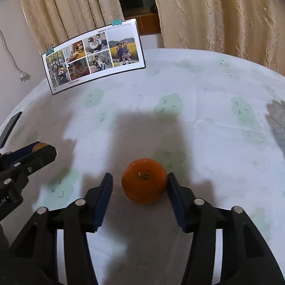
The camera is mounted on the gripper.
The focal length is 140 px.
[request] Not the length, the width: how wide is the orange at pixel (144, 183)? (in cm)
[reply] 3.6
